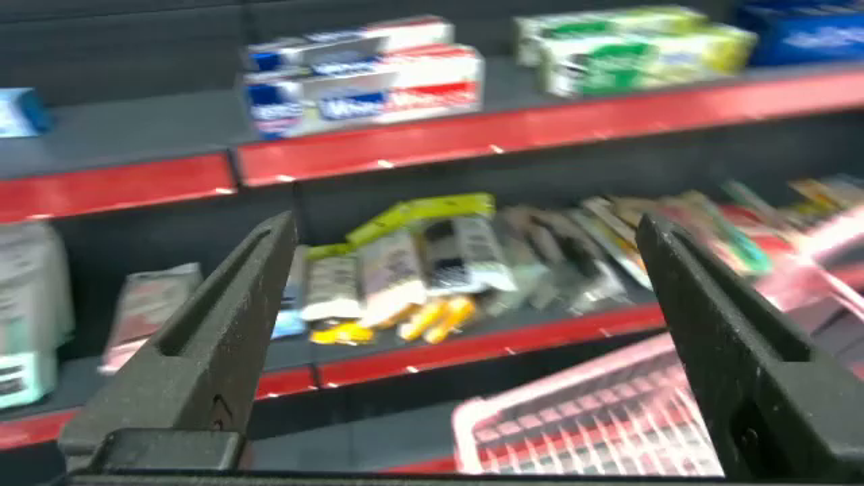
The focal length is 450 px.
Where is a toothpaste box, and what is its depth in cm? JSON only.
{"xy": [421, 83], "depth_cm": 47.4}
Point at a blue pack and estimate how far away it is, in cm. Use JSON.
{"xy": [807, 29], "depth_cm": 53.5}
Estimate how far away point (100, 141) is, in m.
0.505
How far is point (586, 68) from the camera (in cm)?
50.3
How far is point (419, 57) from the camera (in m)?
0.474
